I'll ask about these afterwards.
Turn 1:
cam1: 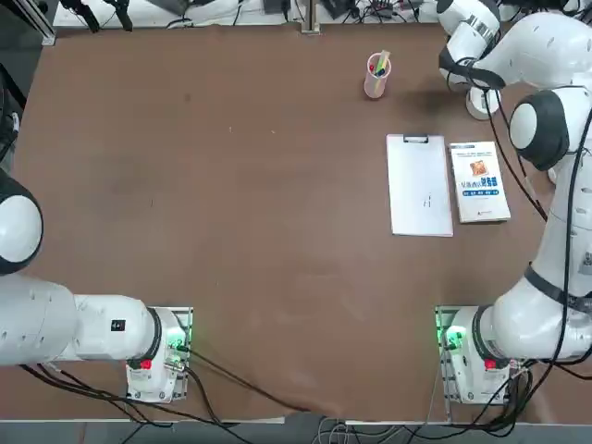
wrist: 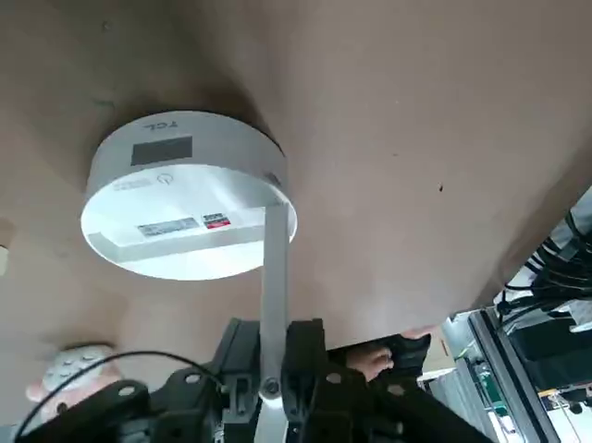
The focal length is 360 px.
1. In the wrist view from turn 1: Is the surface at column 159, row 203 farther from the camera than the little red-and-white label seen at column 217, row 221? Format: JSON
{"result": false}
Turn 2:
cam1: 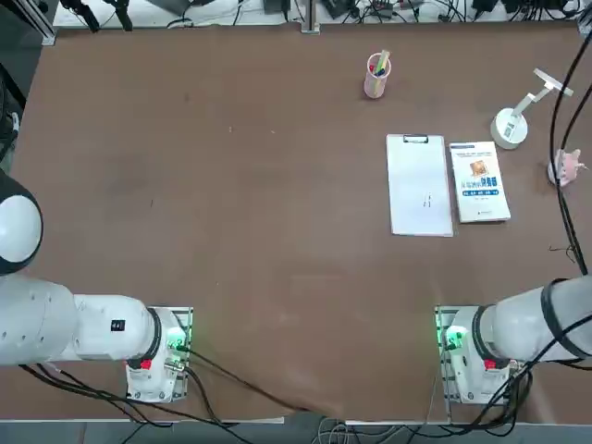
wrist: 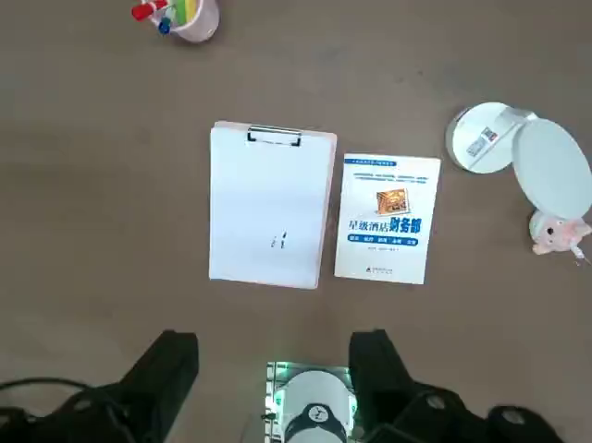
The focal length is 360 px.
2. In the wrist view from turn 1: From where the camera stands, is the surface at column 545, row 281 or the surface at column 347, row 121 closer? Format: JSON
{"result": "surface at column 347, row 121"}
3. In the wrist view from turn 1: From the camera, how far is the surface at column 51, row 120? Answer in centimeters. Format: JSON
{"result_cm": 16.7}
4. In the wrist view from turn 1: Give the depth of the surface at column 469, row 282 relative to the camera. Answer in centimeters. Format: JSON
{"result_cm": 48.6}
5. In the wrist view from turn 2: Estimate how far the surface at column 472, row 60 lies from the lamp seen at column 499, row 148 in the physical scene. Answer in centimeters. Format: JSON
{"result_cm": 15.3}
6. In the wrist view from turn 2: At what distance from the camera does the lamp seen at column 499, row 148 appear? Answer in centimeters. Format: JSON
{"result_cm": 59.5}
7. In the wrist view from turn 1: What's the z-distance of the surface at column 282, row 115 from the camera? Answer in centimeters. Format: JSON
{"result_cm": 19.1}
